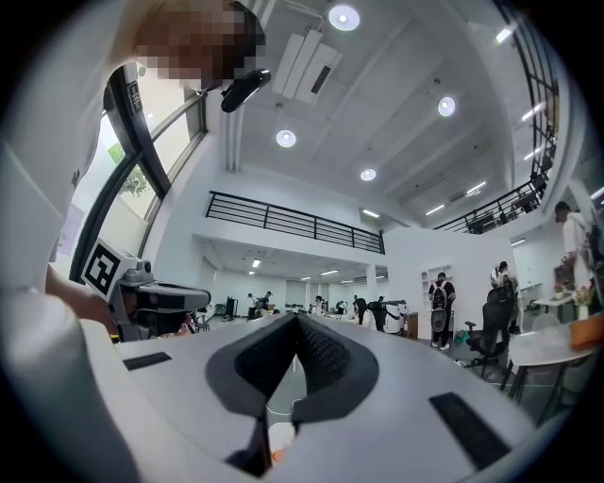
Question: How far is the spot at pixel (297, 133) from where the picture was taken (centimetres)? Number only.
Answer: 398.1

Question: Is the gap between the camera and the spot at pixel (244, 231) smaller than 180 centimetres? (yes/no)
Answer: No

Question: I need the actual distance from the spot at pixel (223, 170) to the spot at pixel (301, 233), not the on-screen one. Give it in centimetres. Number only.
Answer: 316.9

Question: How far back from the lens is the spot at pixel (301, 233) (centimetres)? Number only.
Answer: 418.7

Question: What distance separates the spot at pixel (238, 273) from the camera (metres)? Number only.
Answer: 7.347

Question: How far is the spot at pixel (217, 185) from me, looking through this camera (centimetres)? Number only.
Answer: 366.7

